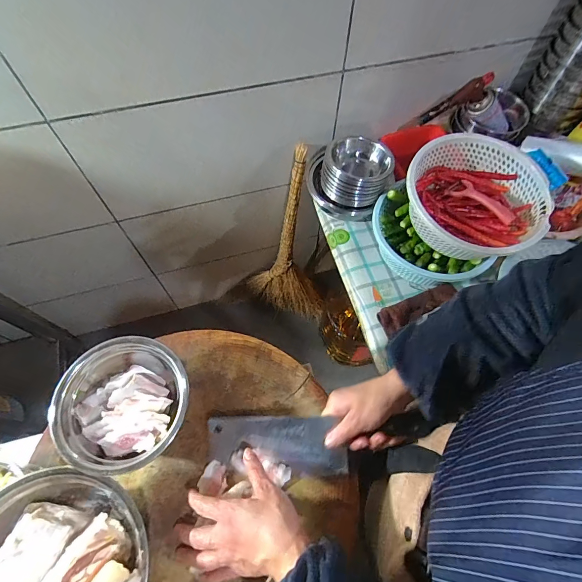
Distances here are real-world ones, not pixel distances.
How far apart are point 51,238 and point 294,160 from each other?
67.2 centimetres

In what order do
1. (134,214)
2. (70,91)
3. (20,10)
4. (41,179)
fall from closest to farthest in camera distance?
(20,10) < (70,91) < (41,179) < (134,214)

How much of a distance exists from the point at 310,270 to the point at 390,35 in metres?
0.78

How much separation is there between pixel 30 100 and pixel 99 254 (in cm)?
47.3

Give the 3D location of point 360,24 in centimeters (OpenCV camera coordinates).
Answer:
(13.6, -52.2, 67.8)

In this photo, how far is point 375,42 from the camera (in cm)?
73.9

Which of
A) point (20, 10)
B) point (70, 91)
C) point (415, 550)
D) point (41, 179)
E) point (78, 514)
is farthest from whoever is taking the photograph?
point (41, 179)

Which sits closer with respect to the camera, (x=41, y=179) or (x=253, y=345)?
(x=253, y=345)

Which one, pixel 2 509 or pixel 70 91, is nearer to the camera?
pixel 2 509

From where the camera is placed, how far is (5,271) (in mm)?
962

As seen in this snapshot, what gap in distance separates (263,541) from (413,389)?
0.711 ft

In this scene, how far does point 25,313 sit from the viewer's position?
113.1 centimetres

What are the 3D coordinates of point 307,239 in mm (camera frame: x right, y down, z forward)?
(60, -186, 1242)

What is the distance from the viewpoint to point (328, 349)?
129.4 cm

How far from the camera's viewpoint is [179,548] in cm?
39.2

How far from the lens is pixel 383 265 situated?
0.83 m

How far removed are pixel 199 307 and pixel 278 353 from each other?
0.98 m

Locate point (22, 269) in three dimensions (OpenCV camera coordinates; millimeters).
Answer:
(-756, -59, 971)

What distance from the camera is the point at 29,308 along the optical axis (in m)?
1.13

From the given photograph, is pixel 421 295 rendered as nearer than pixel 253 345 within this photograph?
No

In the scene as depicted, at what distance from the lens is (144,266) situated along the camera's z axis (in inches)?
44.29

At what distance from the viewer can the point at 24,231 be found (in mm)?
860

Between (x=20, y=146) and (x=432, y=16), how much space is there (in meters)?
0.84
